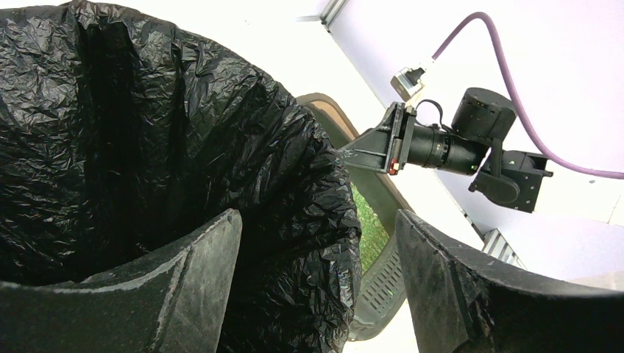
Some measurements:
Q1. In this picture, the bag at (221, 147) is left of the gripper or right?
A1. left

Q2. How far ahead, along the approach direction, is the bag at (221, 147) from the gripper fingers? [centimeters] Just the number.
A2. 8.7

